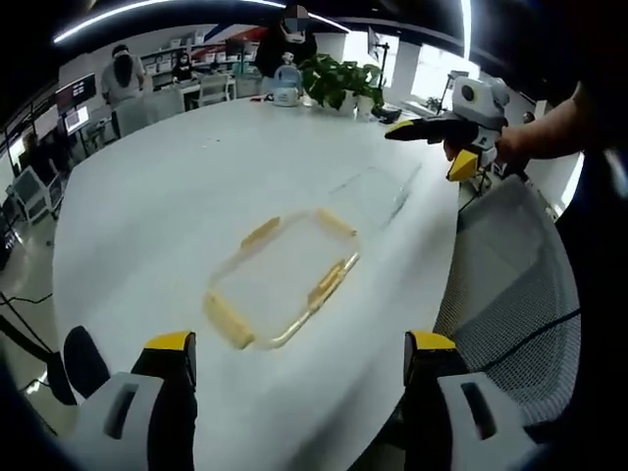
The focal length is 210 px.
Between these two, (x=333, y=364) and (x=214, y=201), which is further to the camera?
(x=214, y=201)

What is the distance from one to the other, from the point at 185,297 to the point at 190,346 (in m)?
0.128

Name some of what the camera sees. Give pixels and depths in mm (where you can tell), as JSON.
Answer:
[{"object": "clear container", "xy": [282, 280]}, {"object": "potted plant", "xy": [339, 83], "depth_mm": 654}, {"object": "white table", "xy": [168, 206], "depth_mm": 281}, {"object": "jug", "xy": [286, 86], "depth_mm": 766}]

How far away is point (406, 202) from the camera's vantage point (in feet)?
1.176

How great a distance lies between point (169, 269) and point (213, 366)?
12.8 cm

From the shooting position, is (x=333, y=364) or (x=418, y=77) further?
(x=418, y=77)

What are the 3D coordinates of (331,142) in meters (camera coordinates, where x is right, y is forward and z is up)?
(0.057, 0.520, 0.257)

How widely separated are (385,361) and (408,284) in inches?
4.09

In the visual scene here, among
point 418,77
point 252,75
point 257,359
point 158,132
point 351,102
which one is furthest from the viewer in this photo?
point 418,77

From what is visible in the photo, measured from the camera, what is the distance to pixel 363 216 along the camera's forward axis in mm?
311

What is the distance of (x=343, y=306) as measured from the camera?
0.675 ft

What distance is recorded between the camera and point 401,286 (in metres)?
0.230

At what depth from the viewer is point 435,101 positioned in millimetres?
2825

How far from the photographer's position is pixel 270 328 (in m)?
0.181

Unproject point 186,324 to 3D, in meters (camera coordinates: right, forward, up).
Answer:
(-0.123, 0.168, -0.086)

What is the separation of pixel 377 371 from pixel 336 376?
4.0 cm

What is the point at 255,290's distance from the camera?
8.14 inches

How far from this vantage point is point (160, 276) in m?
0.198
